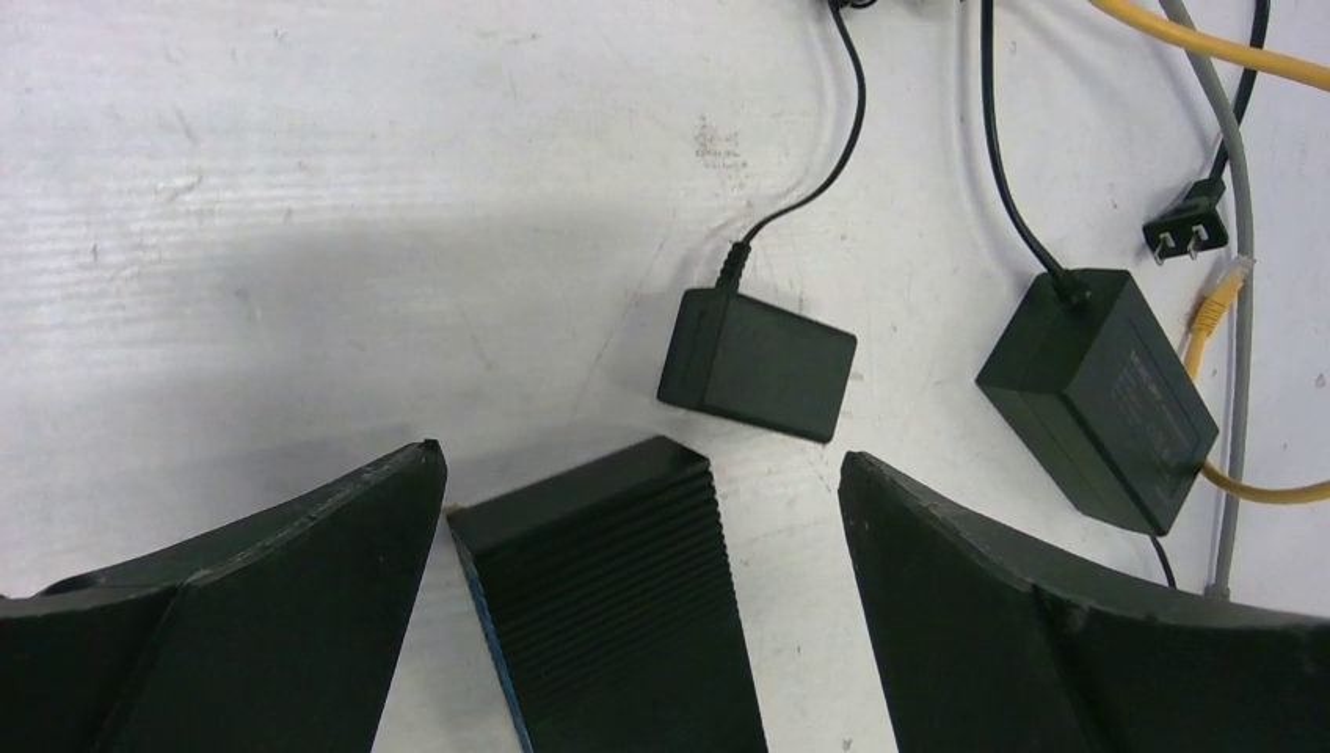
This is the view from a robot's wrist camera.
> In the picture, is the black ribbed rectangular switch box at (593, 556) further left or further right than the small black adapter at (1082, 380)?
Left
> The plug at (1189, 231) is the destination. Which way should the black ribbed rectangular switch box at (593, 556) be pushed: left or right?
Right
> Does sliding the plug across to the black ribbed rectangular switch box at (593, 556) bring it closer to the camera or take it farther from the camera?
Closer
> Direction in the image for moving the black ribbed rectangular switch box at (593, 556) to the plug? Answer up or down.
Up
